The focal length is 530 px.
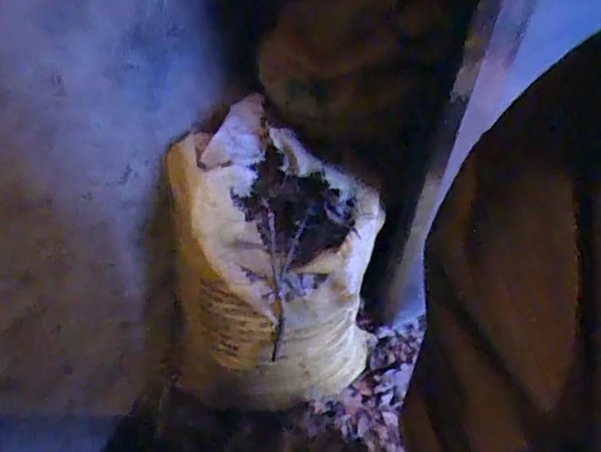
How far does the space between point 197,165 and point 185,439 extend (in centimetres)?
65.4

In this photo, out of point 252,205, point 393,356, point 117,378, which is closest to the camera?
point 252,205

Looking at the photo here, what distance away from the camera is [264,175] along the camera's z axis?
100.9cm

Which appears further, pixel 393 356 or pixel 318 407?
pixel 393 356

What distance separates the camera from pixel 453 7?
103.2 cm

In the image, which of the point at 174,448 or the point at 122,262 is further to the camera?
the point at 174,448

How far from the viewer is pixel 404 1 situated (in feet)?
3.132

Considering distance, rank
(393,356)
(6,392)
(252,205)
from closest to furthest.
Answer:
(6,392) < (252,205) < (393,356)

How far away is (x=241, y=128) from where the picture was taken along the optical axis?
3.339ft

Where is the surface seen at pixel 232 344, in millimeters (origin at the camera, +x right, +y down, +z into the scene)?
(-136, 237, 1057)

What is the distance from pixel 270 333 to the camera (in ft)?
3.344

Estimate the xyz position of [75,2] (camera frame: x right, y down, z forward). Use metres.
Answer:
(-0.270, -0.268, 0.627)

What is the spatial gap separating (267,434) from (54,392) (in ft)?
1.569

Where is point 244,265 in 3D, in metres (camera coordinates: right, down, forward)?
(-0.100, 0.069, 0.942)

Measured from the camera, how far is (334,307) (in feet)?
3.343

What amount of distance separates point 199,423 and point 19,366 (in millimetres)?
480

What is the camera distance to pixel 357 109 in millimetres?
1077

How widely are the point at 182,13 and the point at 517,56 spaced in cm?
44.9

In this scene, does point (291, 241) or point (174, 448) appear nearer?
point (291, 241)

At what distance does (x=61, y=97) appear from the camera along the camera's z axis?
74.6 cm

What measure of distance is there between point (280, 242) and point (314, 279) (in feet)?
0.298

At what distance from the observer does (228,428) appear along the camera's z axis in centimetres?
119.2

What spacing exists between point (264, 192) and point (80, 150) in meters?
0.333
